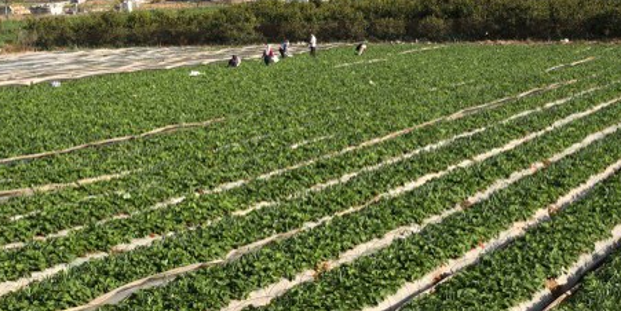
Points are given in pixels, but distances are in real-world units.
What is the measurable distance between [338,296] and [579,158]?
25.9ft

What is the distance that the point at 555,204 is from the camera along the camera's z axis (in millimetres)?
12609

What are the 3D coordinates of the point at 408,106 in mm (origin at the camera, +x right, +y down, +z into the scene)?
(2611, -1306, 21677)

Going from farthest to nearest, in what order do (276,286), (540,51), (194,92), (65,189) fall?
1. (540,51)
2. (194,92)
3. (65,189)
4. (276,286)

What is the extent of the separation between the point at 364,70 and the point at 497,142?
592 inches

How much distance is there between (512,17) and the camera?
48.3 metres

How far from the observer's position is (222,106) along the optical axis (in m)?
22.6

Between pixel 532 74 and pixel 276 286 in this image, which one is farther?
pixel 532 74

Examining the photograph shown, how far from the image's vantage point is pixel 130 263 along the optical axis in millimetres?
9945

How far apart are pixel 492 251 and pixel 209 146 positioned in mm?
8220

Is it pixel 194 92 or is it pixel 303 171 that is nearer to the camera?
pixel 303 171

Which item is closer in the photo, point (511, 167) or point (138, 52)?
point (511, 167)

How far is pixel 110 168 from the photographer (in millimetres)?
15232

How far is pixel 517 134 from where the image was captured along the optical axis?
17698 mm

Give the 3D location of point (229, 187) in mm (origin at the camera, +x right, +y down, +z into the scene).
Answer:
(-1398, 556, 13935)

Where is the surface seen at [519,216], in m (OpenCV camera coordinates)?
(3.02, 0.88, 11.73)

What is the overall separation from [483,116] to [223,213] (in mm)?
9653

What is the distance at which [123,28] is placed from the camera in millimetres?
54917

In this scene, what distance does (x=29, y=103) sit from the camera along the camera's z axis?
78.7 ft

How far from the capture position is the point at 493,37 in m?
49.0

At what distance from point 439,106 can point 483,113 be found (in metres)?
1.68

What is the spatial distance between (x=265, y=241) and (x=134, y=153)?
6.43 metres

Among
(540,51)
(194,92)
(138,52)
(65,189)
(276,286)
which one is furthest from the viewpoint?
(138,52)
